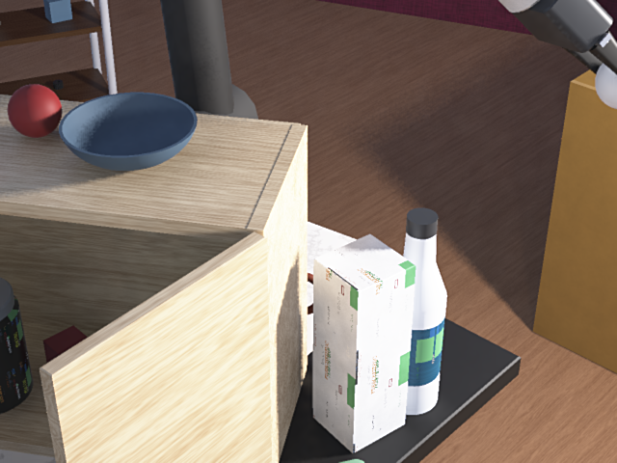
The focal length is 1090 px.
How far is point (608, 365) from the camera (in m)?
2.40
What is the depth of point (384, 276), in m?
1.01
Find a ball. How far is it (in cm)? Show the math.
Position in the image: (35, 111)
Opposite edges: (11, 95), (57, 126)
Size in pixels = sqrt((57 - 11)**2 + (126 - 95)**2) = 55 px
Physical size ~ 4.9 cm
Distance = focal length * physical size / size in pixels = 1090 * 4.9 / 55 = 97.1 cm
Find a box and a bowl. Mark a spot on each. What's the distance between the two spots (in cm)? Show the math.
Box: at (362, 340), depth ~ 102.5 cm
Bowl: at (128, 130), depth ~ 102.0 cm
Gap in the image plane ~ 29.5 cm
Depth gap = 102.5 - 102.0 = 0.5 cm
Straight-line distance = sqrt(gap in the image plane**2 + depth gap**2) = sqrt(29.5**2 + 0.5**2) = 29.5 cm
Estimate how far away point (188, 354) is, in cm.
85.8
